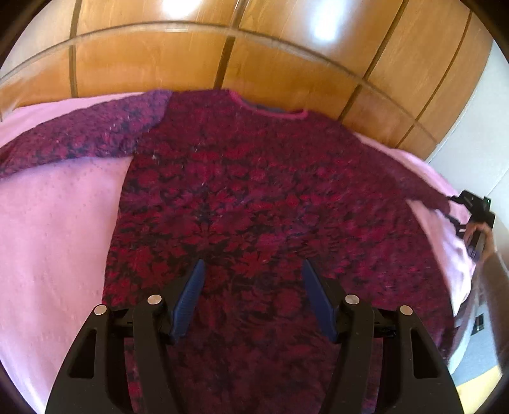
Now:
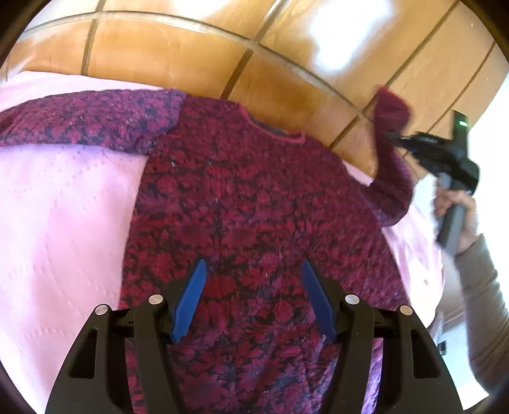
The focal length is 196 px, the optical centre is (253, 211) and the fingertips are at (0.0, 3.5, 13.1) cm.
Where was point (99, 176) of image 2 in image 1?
[88, 183]
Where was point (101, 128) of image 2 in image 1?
[85, 139]
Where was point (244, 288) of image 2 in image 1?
[238, 277]
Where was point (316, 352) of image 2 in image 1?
[331, 349]
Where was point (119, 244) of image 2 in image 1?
[105, 244]
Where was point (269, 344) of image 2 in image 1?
[270, 344]
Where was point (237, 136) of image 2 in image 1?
[227, 120]
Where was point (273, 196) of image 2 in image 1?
[269, 172]
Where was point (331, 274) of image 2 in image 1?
[348, 253]
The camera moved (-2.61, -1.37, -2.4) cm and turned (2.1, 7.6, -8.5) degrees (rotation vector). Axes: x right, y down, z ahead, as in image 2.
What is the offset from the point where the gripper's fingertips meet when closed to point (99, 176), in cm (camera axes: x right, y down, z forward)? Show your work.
Same point in image 1: (88, 183)
Lens distortion: too large to triangulate
Estimated depth ≈ 14.4 cm
Right of the camera ≈ -14.9 cm
Down from the camera ≈ -3.4 cm
From the fingertips = (right, down, depth) - fingertips = (-14.9, -3.4, 14.4) - (0.0, 3.5, 13.1) = (-14.9, -6.9, 1.3) cm
Would the fingertips close on that exact spot? no
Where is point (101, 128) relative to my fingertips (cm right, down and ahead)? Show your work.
Same point in image 1: (85, 139)
Lens distortion: too large to triangulate
Estimated depth ≈ 14.9 cm
Right of the camera ≈ -16.3 cm
Down from the camera ≈ -8.9 cm
From the fingertips = (right, down, depth) - fingertips = (-16.3, -8.9, 14.9) - (0.0, 3.5, 13.1) = (-16.3, -12.4, 1.8) cm
Would the fingertips close on that exact spot? no
